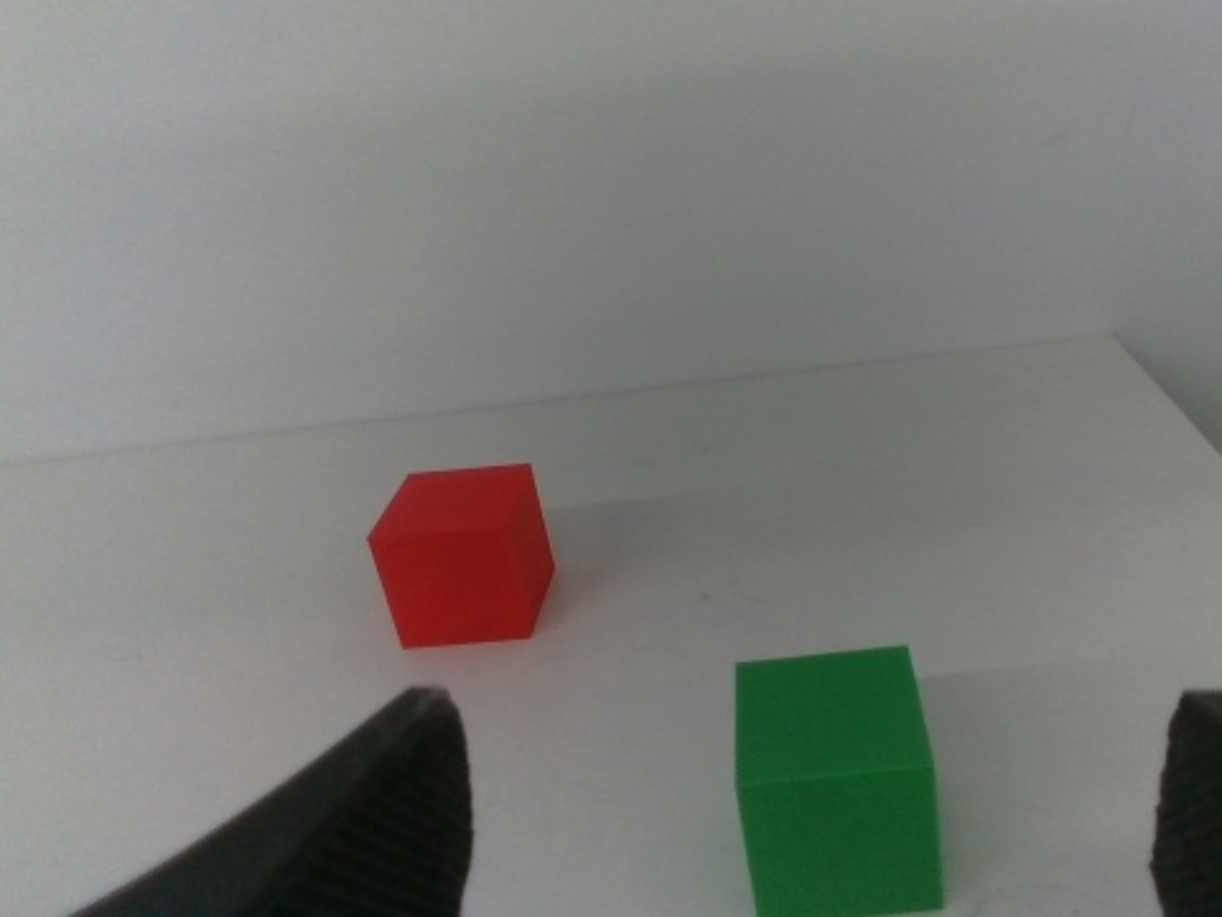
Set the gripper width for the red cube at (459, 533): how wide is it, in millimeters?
68
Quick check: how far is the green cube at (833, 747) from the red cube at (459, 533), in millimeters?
186
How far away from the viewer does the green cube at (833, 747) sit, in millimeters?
283
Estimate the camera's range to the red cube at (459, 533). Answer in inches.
16.3
